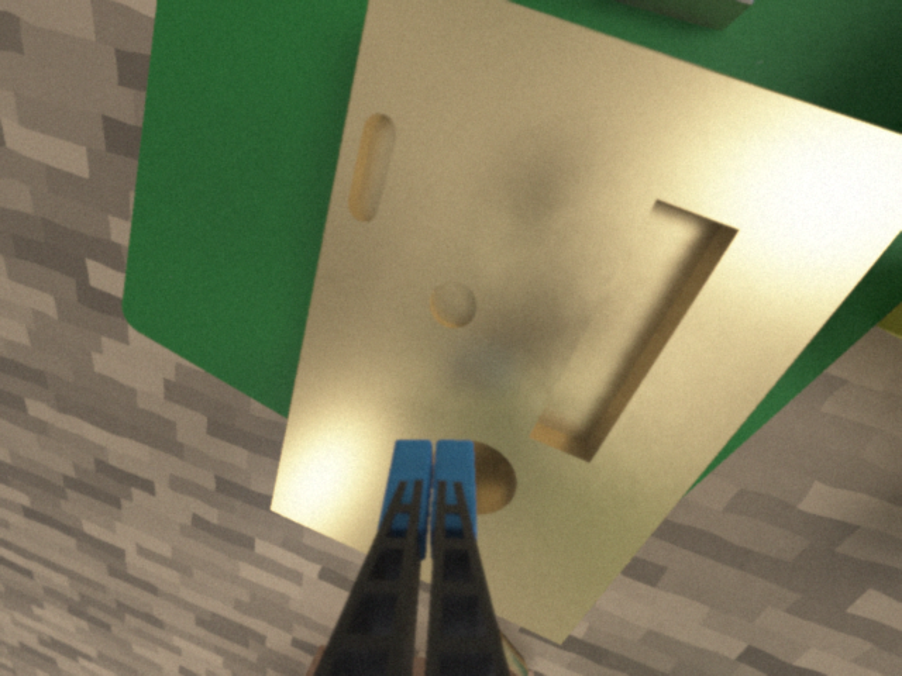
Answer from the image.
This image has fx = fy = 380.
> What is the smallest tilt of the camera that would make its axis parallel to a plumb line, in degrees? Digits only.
24
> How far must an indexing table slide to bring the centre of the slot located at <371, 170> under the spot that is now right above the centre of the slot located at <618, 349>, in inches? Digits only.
3
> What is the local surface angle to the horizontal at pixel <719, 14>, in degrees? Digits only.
90
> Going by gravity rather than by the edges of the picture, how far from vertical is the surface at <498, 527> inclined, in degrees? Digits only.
90
